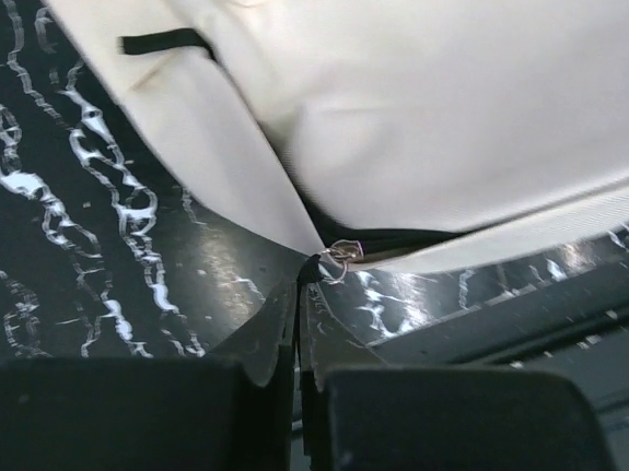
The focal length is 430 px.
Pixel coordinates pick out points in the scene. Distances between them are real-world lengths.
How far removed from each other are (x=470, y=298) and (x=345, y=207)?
0.350 feet

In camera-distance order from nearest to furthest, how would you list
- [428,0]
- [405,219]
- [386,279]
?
[428,0] < [405,219] < [386,279]

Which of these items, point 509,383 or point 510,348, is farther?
point 510,348

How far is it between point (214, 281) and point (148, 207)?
6.4 cm

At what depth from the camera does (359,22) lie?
0.197 m

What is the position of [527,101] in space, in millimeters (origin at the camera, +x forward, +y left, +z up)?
(209, -104, 66)

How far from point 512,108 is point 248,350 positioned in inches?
7.33

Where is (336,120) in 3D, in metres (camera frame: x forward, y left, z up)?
(0.210, -0.011, 0.057)

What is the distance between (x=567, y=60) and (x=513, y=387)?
0.220 meters

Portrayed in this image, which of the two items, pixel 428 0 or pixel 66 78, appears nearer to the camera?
pixel 428 0

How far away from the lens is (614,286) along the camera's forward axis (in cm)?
27.4

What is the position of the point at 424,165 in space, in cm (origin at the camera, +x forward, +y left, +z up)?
(22.1, -5.7, 3.6)

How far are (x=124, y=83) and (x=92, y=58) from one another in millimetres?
25

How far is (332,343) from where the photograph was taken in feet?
0.290

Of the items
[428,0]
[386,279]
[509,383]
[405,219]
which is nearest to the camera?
[509,383]

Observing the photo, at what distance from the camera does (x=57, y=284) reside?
272 mm

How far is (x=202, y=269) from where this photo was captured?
272mm

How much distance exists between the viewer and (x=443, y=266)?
24.6 cm

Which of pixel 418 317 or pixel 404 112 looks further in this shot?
pixel 418 317

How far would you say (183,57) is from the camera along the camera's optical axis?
21.3 centimetres

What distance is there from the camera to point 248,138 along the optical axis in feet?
0.708

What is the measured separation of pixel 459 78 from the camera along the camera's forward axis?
20.4cm
